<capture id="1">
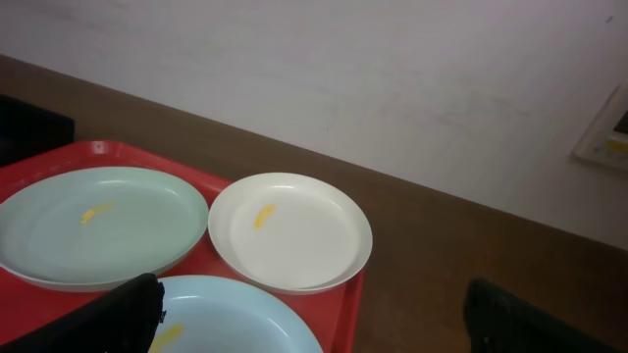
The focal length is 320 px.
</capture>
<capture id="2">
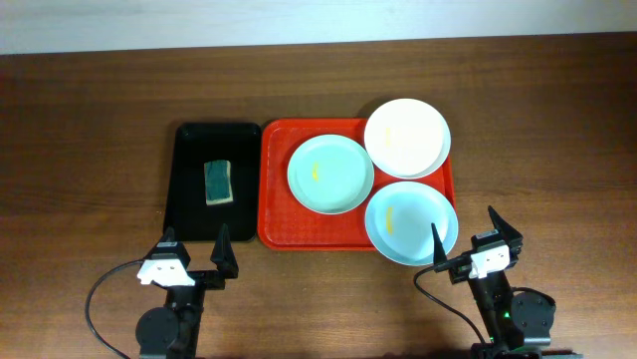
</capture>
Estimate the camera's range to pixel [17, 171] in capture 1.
35.2 centimeters
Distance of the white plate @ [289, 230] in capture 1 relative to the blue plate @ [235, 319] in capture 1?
13.1 centimeters
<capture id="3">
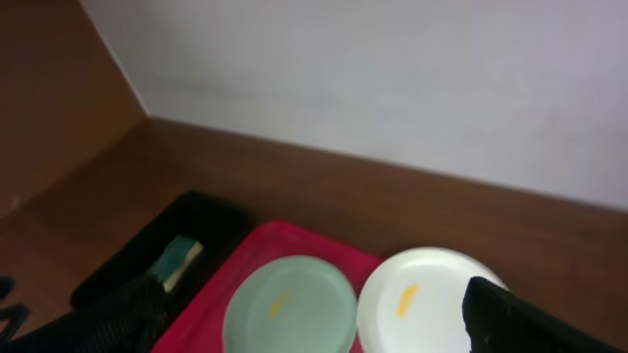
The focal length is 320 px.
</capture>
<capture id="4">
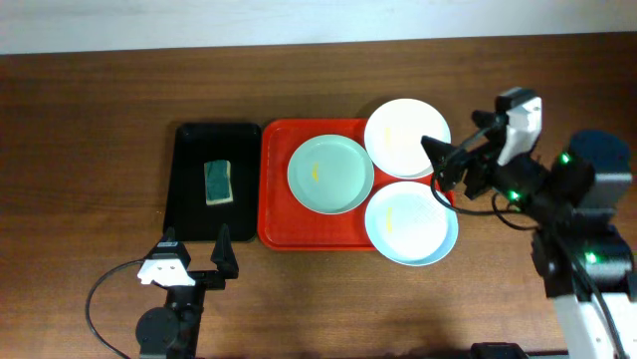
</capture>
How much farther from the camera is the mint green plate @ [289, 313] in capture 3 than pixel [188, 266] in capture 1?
14.0 centimeters
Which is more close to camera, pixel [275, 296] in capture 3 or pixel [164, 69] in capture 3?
Pixel [275, 296] in capture 3
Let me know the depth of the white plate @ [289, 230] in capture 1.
38.4 centimeters
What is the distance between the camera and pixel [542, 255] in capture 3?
44.9 centimeters
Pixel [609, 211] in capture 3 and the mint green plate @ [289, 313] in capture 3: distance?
50.7 centimeters
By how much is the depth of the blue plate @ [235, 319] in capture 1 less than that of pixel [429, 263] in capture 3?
16.9 centimeters
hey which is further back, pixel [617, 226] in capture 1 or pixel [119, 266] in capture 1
Pixel [617, 226] in capture 1
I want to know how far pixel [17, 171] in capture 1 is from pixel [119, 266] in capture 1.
18.4 centimeters
